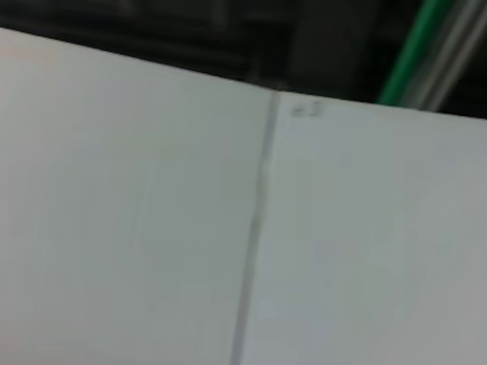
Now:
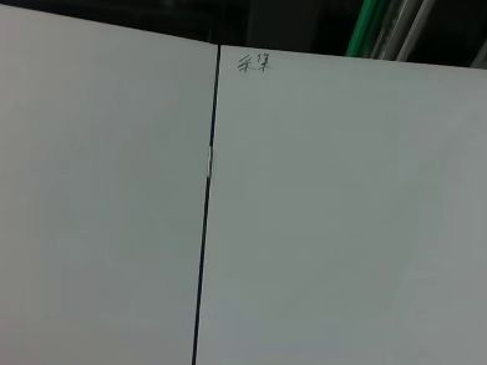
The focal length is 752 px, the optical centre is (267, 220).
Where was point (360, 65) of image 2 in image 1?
[408, 117]
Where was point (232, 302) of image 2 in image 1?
[275, 338]
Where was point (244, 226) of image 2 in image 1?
[290, 266]
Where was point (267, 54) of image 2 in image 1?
[320, 102]
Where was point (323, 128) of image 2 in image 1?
[369, 176]
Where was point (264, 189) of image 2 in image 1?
[311, 232]
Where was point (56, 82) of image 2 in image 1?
[123, 121]
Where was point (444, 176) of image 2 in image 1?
[483, 228]
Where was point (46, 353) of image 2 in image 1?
out of view
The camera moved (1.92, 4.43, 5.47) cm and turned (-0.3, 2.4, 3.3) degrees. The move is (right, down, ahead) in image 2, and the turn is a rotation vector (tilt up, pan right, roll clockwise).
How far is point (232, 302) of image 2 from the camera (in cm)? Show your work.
In image 1: (275, 338)
Lens distortion: small
With the camera's turn undone = (275, 338) rotated by (0.3, -2.4, -3.3) degrees = (250, 334)
Parallax in y = 334 - 302 = 32 px
Pixels from centre = 334 - 220 = 114 px
Depth = (focal length * move down - pixels from centre * move ahead) / parallax = (752 * 4.43 - 114 * 5.47) / 32 = (3331.36 - 623.58) / 32 = 2707.78 / 32 = 84.6 cm
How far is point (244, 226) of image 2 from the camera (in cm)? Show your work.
In image 1: (290, 266)
Lens distortion: small
With the camera's turn undone = (290, 266) rotated by (0.3, -2.4, -3.3) degrees = (261, 262)
Parallax in y = 262 - 226 = 36 px
Pixels from centre = 262 - 220 = 42 px
Depth = (focal length * move down - pixels from centre * move ahead) / parallax = (752 * 4.43 - 42 * 5.47) / 36 = (3331.36 - 229.74) / 36 = 3101.62 / 36 = 86.2 cm
